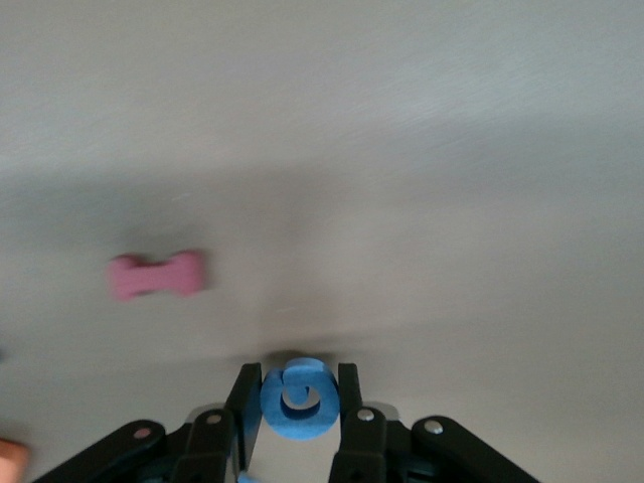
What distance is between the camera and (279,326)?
0.16 metres

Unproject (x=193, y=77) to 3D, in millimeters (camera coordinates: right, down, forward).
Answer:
(-47, -60, 140)

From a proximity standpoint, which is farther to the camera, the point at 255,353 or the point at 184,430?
the point at 255,353

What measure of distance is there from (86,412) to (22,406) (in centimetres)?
2.5

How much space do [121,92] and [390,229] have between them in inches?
4.44

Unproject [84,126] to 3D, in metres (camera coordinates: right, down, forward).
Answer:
(-0.087, -0.042, 0.140)

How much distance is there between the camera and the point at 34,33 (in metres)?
0.13

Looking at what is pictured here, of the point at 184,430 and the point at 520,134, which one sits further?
the point at 520,134

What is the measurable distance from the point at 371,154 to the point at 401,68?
0.108 ft

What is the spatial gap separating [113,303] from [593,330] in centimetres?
20.9

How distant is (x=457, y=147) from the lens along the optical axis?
153mm

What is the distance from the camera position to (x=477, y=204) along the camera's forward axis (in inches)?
6.24

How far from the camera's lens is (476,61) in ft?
0.48

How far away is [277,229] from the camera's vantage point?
0.505 feet

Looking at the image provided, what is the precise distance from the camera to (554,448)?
0.19 metres

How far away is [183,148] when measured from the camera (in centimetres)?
14.5

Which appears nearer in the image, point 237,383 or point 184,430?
point 184,430

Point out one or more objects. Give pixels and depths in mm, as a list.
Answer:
- round blue letter (296, 400): 149 mm
